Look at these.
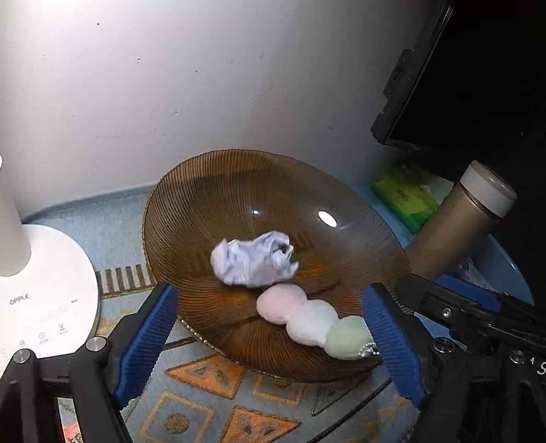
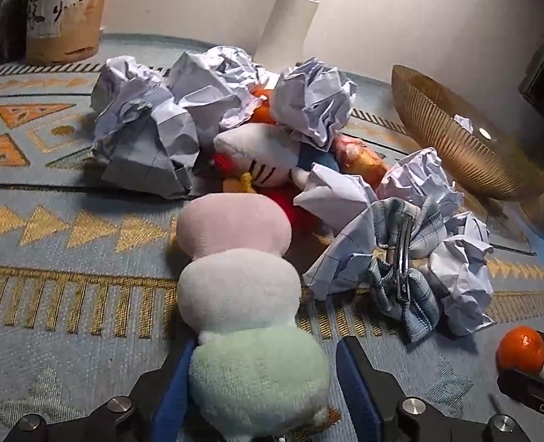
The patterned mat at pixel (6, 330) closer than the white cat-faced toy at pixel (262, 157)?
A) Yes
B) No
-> A)
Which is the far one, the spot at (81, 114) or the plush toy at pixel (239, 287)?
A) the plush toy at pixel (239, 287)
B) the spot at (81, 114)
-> B)
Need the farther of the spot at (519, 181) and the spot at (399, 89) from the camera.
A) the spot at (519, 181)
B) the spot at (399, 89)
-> B)
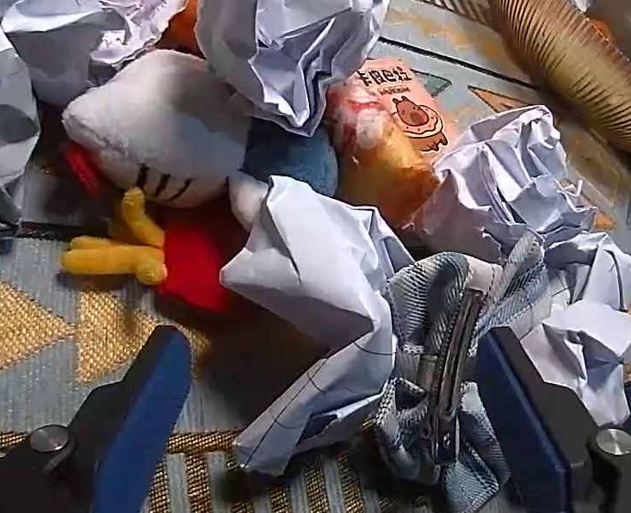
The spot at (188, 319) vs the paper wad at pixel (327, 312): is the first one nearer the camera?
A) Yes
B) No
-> B)
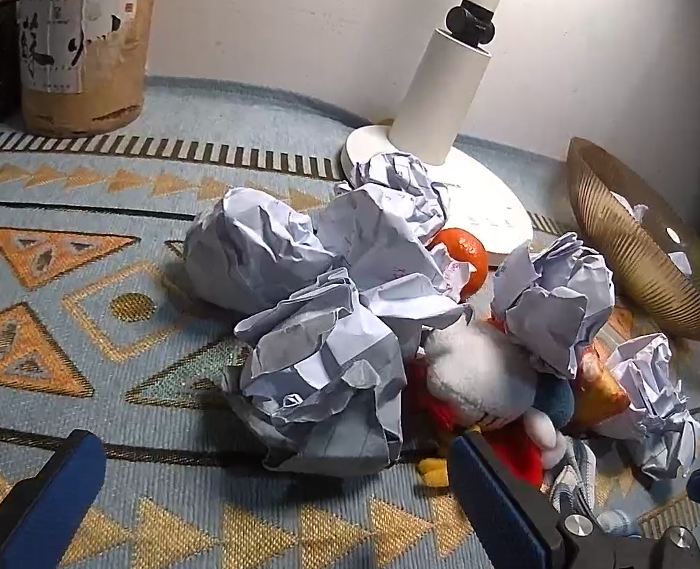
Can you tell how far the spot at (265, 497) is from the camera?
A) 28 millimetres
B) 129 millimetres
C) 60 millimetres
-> B)
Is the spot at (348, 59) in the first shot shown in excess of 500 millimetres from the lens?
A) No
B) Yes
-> A)
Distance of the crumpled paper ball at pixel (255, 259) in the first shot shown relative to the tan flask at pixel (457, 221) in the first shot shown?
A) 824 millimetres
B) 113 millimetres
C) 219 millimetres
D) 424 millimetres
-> C)
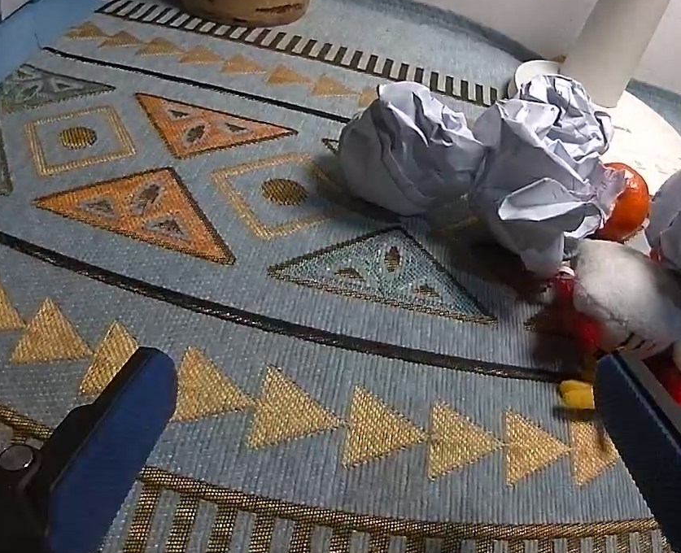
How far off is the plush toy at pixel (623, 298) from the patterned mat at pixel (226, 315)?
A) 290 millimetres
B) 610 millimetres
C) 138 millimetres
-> C)
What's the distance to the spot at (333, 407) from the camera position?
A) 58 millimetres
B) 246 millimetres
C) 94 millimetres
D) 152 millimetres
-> D)
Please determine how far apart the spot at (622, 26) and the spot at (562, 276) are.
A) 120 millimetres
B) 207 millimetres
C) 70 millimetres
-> B)
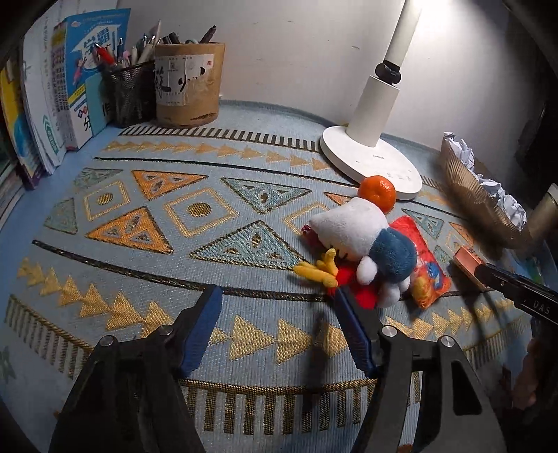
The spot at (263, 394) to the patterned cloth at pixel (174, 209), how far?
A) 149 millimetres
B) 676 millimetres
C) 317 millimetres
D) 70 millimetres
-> A)
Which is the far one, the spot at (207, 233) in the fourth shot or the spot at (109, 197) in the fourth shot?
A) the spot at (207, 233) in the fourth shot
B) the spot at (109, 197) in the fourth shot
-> B)
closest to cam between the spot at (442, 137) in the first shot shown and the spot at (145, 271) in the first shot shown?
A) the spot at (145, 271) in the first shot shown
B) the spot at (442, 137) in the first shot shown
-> A)
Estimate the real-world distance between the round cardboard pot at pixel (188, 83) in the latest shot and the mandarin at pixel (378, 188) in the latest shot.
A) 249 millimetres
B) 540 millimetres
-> A)
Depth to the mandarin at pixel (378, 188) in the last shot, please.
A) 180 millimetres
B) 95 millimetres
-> A)
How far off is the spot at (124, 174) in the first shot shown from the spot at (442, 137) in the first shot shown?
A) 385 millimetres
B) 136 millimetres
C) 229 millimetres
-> A)
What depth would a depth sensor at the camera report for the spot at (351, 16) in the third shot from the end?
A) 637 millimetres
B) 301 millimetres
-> B)
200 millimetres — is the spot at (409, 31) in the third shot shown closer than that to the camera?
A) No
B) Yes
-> A)
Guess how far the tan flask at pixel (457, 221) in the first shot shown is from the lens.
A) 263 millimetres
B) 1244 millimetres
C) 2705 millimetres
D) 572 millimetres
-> A)
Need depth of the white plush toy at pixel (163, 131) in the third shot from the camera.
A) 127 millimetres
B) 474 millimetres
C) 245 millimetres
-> A)
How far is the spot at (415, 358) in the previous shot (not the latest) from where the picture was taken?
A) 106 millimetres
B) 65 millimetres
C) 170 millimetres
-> C)
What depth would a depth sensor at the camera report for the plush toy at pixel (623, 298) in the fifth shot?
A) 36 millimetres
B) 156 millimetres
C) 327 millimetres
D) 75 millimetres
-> B)
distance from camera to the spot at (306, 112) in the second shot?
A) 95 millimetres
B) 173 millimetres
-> B)
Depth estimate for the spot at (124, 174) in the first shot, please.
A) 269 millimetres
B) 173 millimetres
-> A)
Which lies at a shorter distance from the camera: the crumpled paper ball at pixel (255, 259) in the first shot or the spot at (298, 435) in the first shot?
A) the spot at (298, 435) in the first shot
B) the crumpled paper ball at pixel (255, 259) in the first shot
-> A)
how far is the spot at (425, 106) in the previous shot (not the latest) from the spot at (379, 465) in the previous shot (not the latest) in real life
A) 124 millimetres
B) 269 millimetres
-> A)
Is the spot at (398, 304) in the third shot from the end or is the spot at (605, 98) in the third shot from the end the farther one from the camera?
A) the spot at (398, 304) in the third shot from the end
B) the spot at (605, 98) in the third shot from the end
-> B)
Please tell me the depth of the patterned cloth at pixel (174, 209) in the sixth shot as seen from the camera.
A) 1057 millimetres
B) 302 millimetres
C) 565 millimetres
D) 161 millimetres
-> D)
